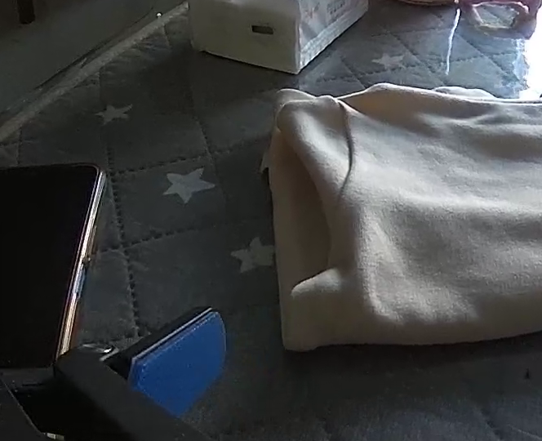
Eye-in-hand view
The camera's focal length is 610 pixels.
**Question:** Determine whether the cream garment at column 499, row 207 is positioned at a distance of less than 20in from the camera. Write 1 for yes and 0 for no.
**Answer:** 1

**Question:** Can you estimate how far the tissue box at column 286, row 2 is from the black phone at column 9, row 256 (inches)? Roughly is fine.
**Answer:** Roughly 9in

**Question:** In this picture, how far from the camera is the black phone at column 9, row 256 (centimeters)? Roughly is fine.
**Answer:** Roughly 26cm

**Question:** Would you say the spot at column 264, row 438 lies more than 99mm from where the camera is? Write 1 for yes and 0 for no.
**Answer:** 1

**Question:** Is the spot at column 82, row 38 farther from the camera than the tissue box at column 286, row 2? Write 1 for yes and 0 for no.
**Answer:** 1

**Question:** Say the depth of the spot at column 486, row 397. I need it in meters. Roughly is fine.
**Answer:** Roughly 0.21m

